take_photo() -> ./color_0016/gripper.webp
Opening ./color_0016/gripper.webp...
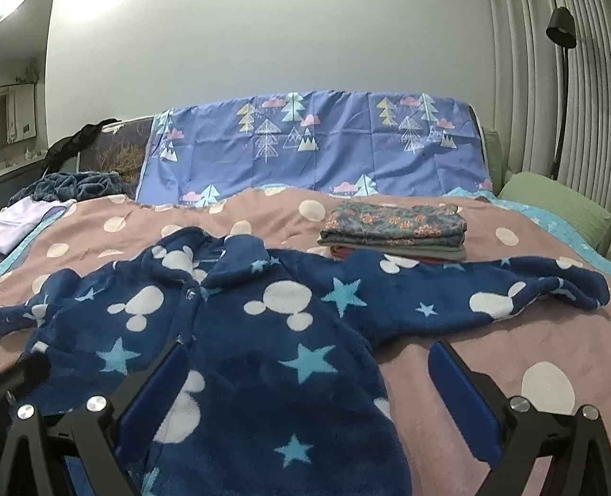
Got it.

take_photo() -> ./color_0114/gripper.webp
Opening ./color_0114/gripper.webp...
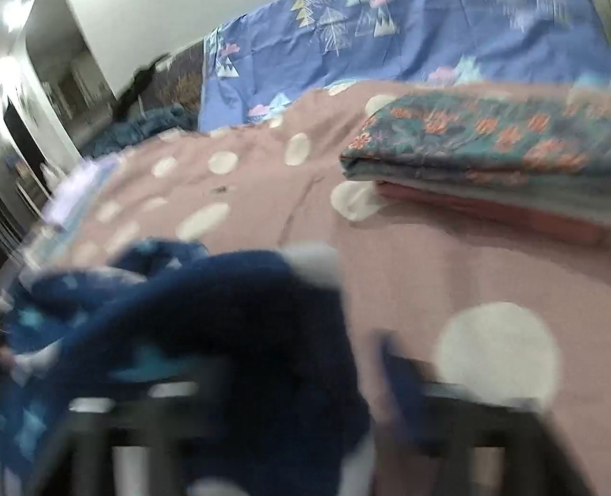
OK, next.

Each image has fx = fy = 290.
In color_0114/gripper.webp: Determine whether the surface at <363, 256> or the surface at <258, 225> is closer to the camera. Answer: surface at <363, 256>
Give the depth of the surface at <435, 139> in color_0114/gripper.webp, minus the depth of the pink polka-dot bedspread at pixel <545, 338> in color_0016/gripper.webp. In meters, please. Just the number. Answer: -0.051
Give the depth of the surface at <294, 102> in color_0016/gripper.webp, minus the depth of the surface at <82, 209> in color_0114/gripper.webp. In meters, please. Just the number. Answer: 0.451
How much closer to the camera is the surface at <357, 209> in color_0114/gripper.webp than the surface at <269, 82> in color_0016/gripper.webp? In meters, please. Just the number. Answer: 0.974
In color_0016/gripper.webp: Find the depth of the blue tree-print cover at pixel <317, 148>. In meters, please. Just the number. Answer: 1.132
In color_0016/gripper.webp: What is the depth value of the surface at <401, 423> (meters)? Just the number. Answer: 0.196
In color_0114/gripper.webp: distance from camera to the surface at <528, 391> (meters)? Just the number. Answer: 0.098
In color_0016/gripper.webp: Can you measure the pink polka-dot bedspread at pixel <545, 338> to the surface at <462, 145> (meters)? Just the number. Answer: 1.109
